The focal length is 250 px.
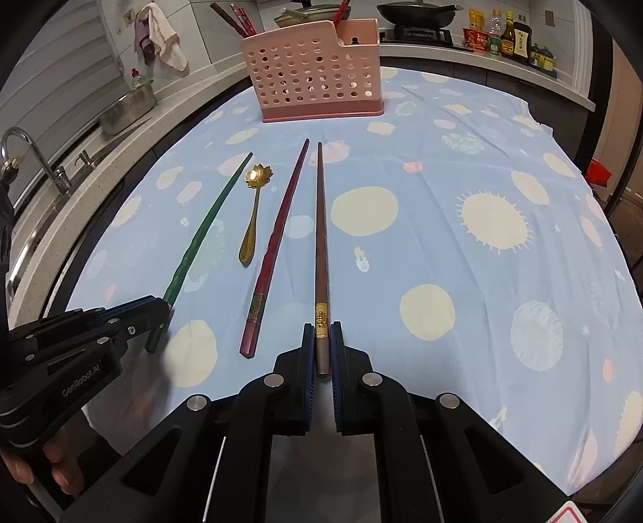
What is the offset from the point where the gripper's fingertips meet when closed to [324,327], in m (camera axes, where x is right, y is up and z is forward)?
(0.000, 0.006, 0.001)

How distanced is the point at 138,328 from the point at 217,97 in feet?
2.216

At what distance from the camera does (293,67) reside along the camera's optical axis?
24.6cm

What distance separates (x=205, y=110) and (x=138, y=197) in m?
0.362

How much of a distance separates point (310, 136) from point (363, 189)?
127 mm

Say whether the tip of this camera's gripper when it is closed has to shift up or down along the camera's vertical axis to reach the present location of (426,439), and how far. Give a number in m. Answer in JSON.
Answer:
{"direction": "down", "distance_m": 0.016}

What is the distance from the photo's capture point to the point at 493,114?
0.276 m

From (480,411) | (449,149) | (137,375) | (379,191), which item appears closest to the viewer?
(480,411)

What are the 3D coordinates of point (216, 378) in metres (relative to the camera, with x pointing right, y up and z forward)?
(-0.063, -0.064, 0.129)

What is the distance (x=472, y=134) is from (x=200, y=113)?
592 millimetres

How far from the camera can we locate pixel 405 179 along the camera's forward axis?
199 millimetres

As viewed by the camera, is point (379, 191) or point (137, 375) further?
point (379, 191)

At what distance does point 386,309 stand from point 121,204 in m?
0.460

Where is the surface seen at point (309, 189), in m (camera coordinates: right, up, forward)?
(-0.012, 0.071, 0.210)

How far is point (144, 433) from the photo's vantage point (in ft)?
0.356

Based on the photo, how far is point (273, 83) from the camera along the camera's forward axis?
0.277m

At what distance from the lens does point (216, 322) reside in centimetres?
15.1

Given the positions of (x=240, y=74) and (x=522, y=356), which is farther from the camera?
(x=240, y=74)

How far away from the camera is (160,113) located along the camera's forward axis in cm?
41.9

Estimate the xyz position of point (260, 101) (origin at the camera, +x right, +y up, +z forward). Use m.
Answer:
(-0.095, 0.255, 0.305)

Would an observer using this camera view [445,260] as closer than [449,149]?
Yes

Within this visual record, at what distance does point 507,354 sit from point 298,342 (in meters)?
0.122

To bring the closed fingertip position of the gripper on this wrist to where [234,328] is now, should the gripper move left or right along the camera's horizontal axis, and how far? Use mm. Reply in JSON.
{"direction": "left", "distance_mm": 57}

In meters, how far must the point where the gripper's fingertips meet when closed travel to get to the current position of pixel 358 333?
0.019

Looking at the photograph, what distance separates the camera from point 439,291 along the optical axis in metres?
0.138

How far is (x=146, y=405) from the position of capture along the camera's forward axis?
12.1 cm

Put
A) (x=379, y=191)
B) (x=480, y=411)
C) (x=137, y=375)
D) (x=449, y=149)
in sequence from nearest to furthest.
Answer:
(x=480, y=411) → (x=137, y=375) → (x=379, y=191) → (x=449, y=149)
